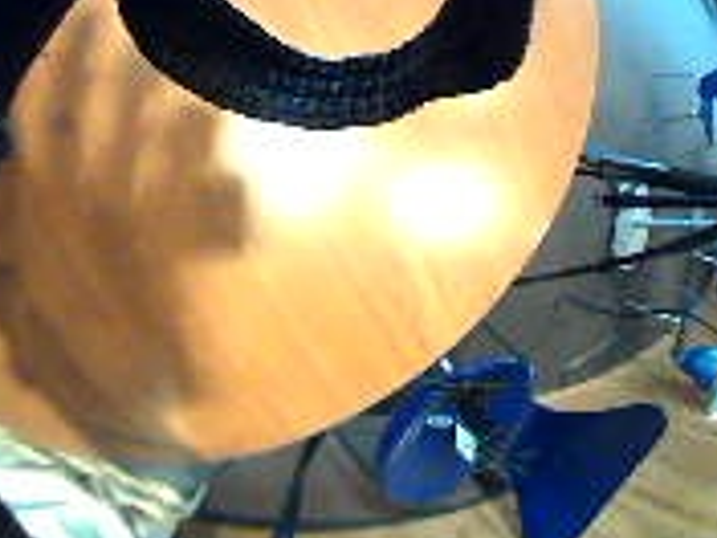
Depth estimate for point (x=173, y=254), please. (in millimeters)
137 mm
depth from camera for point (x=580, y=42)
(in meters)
0.189 m
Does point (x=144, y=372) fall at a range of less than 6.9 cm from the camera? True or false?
false
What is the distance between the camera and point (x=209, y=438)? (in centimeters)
16.9 cm
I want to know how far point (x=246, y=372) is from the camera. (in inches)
6.4 in
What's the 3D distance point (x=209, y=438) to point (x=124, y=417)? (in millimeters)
54 mm
